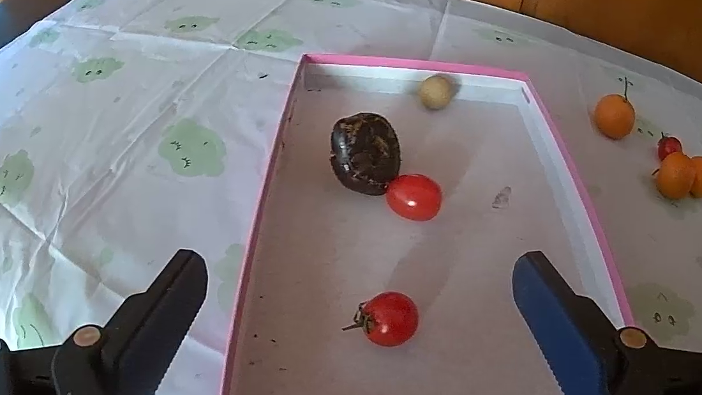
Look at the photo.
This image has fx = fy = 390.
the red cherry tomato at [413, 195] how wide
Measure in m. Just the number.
0.031
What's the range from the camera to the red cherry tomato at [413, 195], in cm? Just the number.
21.0
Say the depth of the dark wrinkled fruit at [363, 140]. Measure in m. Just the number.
0.220
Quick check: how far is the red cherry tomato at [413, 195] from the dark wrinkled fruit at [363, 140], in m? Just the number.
0.041
